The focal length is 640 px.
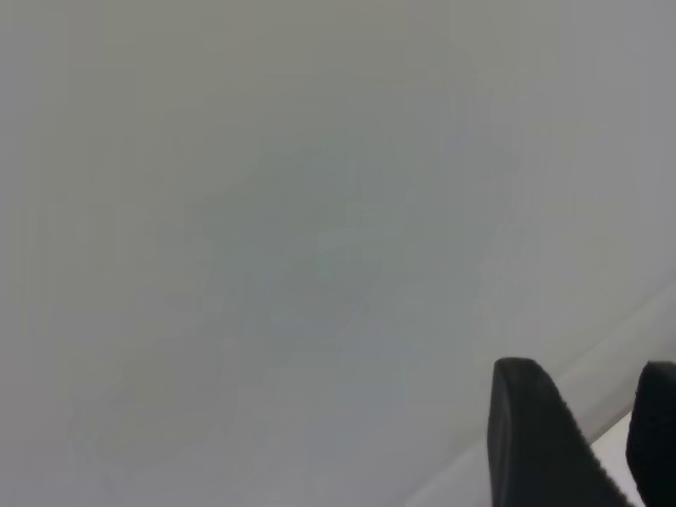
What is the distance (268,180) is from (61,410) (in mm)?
192

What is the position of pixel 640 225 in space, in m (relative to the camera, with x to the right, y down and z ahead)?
(0.282, -0.034, 0.623)

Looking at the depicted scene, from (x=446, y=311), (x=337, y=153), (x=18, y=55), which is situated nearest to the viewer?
(x=18, y=55)

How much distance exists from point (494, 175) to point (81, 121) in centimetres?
30.2

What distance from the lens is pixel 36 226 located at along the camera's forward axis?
355 mm

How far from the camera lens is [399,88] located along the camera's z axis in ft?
1.42

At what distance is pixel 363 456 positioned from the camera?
1.842 ft

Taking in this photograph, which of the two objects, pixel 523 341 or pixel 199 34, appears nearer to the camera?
pixel 199 34

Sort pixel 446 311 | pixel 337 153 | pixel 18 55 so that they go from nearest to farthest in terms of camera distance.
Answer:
pixel 18 55 < pixel 337 153 < pixel 446 311

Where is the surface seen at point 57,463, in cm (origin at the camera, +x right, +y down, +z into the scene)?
(-18.4, 13.0, 41.8)

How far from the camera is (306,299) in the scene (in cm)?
46.2

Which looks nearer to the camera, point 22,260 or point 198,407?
point 22,260

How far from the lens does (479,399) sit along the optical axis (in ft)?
2.01

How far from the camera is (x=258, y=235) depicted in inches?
16.59

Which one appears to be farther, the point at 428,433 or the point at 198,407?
the point at 428,433

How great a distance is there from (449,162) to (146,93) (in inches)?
8.76

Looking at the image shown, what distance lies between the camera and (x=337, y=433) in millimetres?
534

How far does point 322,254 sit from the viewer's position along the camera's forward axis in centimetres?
45.2

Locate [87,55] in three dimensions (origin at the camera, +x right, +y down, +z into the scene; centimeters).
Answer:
(-13.2, -10.6, 33.5)

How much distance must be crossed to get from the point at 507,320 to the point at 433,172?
0.18 meters

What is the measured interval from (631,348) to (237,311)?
47.1 cm

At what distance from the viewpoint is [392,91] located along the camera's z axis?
430 millimetres

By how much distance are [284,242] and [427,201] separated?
0.12 meters
